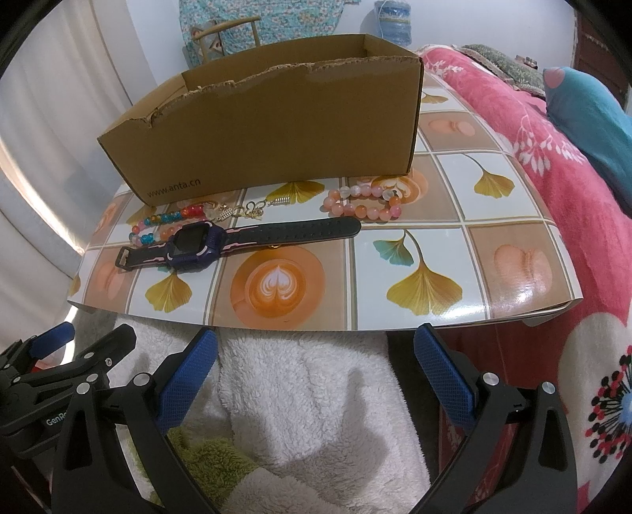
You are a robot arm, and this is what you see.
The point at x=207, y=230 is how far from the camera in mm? Looks like 182 millimetres.
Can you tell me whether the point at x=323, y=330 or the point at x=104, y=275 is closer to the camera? That's the point at x=323, y=330.
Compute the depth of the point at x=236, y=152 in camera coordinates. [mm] Its depth is about 186 millimetres.
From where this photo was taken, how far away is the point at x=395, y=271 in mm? The depth is 157 millimetres.
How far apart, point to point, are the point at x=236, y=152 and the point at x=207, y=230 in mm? Straight line: 72 millimetres.
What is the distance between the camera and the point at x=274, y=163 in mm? Roughly 200 millimetres.
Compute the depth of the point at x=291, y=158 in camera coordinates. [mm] Estimated at 195 millimetres.
